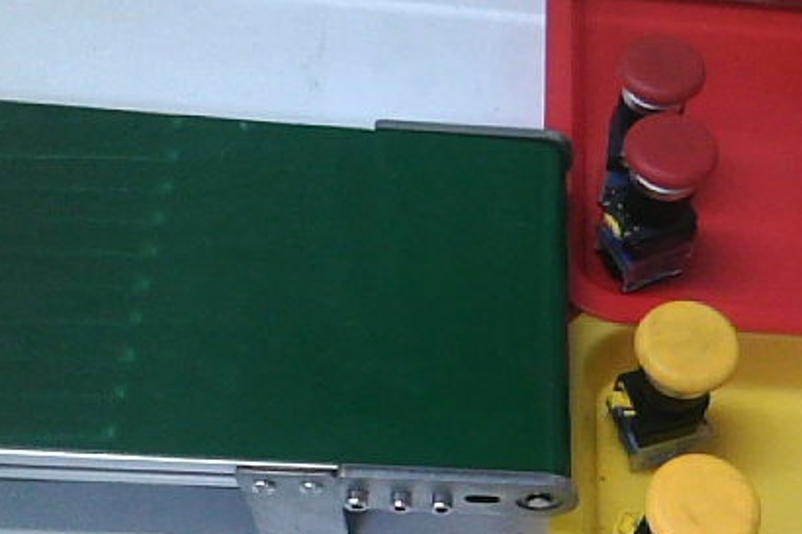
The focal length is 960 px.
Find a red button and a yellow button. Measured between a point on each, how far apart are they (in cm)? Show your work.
Red button: pixel (660, 67), depth ≈ 40.8 cm
Yellow button: pixel (703, 509), depth ≈ 31.4 cm
Gap across the image ≈ 17.6 cm
Depth gap = 40.8 - 31.4 = 9.4 cm
Straight-line distance = √(gap across the image² + depth gap²) = √(17.6² + 9.4²) = 20.0 cm
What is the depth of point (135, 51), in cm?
49.2
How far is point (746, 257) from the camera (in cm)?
45.8
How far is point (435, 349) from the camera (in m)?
0.345
